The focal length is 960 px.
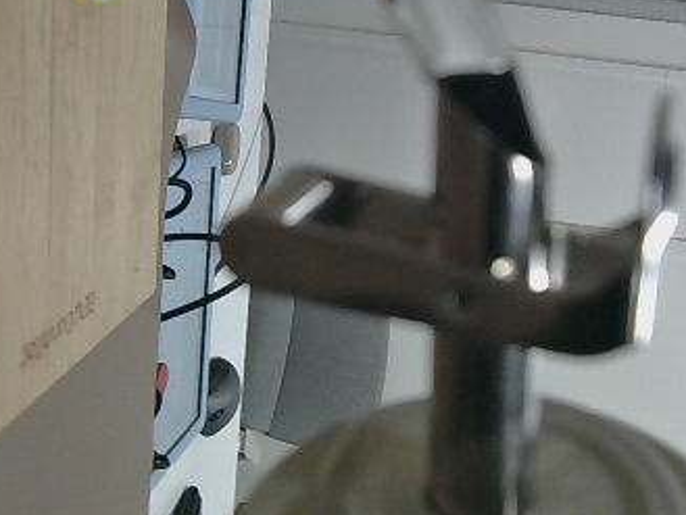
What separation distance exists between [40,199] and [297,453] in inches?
7.66

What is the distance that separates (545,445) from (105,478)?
1.277ft

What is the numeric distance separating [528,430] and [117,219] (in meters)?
0.31

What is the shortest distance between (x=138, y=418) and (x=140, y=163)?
178 mm

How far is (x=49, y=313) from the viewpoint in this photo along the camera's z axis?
1.288 ft

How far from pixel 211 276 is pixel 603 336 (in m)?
0.83

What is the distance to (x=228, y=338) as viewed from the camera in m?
1.23

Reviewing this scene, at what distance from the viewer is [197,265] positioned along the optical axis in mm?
936

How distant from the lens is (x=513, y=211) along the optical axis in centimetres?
16.8

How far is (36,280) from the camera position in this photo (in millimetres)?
377

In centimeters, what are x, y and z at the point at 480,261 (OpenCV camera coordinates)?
(2.5, 0.1, 17.3)

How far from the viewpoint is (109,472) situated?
21.35 inches

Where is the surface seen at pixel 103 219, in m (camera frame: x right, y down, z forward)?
(-0.108, -0.017, 0.437)

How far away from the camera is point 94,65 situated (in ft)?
1.32

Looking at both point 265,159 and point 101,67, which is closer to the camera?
point 101,67

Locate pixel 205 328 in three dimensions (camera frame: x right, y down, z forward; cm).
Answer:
(-13.9, 7.2, 98.0)

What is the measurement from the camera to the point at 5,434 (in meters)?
0.41

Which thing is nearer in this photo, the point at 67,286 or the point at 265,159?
the point at 67,286

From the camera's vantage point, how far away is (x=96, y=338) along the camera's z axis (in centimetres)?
44.9

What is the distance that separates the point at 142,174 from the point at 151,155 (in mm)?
15
